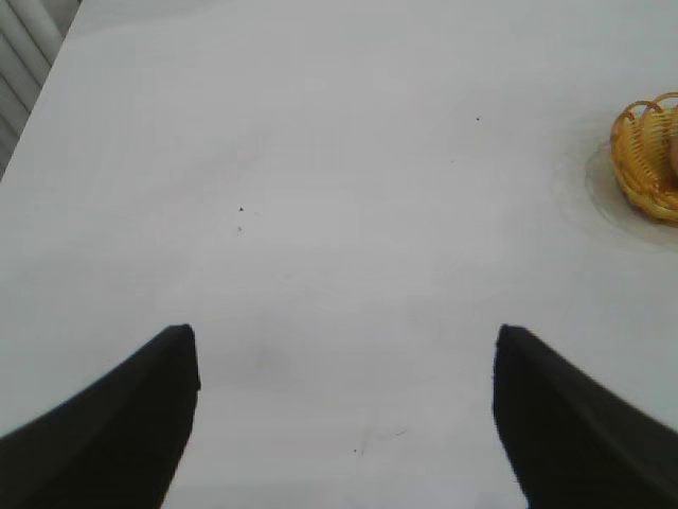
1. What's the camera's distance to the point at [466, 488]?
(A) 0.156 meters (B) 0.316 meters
B
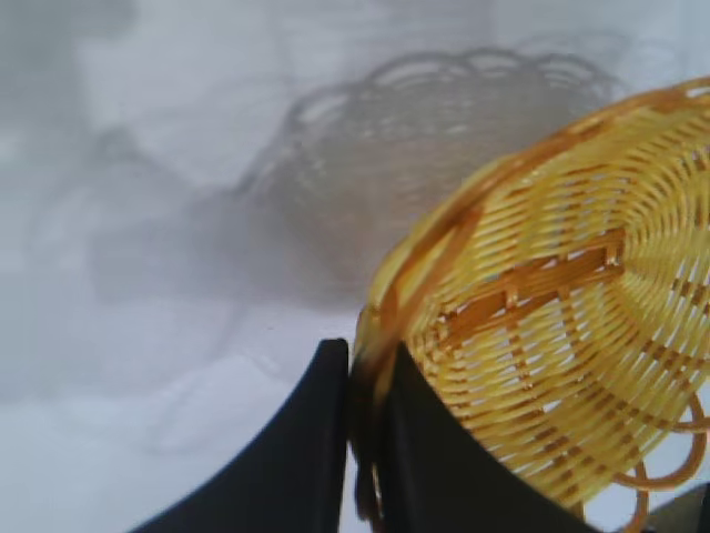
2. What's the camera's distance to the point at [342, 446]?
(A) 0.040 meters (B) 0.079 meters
B
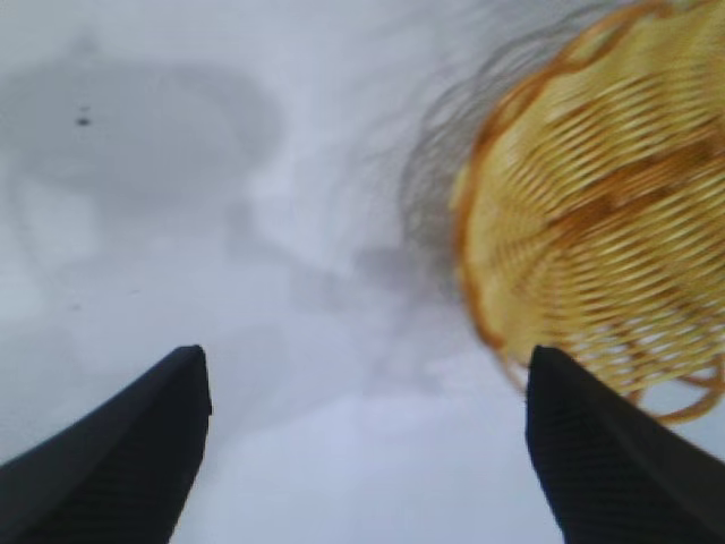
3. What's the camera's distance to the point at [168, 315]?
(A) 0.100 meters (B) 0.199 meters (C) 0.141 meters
B
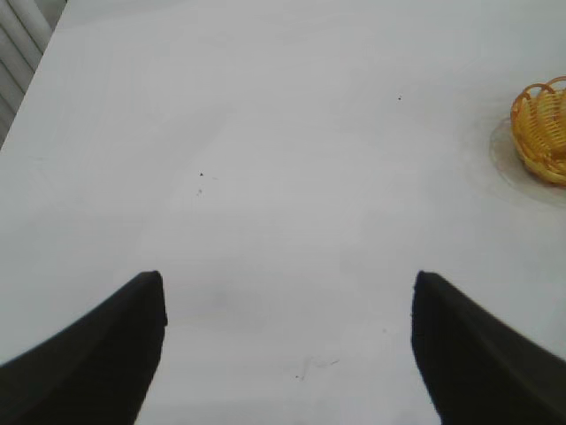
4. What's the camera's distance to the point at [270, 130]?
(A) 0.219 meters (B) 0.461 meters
B
